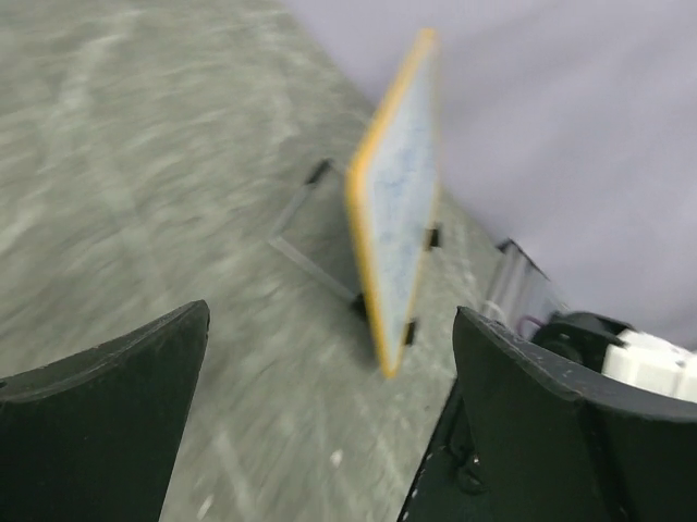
Prompt: Looking at this photo, would you say point column 130, row 396 is nearer to the camera than point column 49, row 333?
Response: yes

Prompt: Let me know the depth of point column 596, row 464. In cm, please. Reply in plain English.
Response: Looks like 6.8 centimeters.

Prompt: What's the z-distance of point column 607, row 484 from the camera? In cm, please. Reply in plain English.
Response: Somewhere near 6.5 centimeters.

Prompt: what's the real distance point column 127, row 501 to point column 607, row 484
In cm, please. Reply in plain English.
Response: The distance is about 9.6 centimeters.

Prompt: Quick sanity check: point column 150, row 224 more than 80 centimeters out from the camera?
Response: no

Prompt: How far from point column 150, row 224 is point column 49, row 333? In cm, please. Reply in plain English.
Response: Looks like 10.9 centimeters.

Prompt: If I'm looking through this camera, how far away is point column 127, row 501? In cm, please. Reply in plain English.
Response: 9.4 centimeters from the camera.

